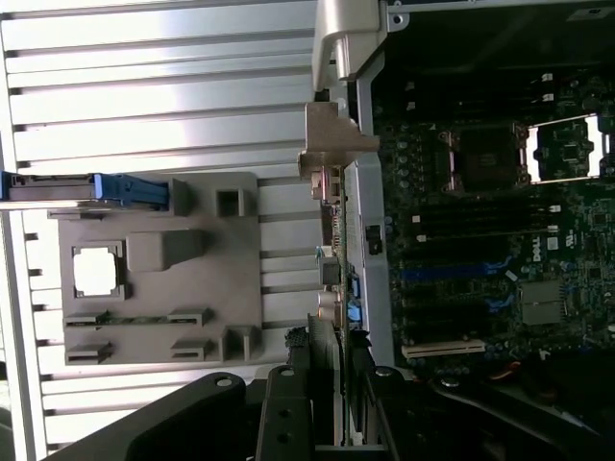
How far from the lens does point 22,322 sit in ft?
1.377

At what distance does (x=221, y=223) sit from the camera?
16.28 inches

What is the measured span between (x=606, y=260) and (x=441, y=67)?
0.907 ft

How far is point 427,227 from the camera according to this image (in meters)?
0.395

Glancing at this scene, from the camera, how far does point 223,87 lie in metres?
0.413

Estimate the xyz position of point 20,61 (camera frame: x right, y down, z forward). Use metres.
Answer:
(-0.315, -0.191, 0.412)

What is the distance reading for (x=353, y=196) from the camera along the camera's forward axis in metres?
0.275

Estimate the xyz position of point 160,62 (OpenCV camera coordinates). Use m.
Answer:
(-0.160, -0.189, 0.412)

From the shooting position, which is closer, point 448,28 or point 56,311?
point 448,28

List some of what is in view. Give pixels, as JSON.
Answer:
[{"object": "gpu", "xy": [336, 154]}]

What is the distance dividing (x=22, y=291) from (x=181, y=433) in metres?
0.441

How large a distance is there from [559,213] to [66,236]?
53.1cm

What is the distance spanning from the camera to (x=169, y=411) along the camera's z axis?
8.7 cm

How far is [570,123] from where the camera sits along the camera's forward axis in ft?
1.313

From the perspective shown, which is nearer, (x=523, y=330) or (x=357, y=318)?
(x=357, y=318)

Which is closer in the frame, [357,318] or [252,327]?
[357,318]

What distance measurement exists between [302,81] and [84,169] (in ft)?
0.855

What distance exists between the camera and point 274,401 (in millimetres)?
91
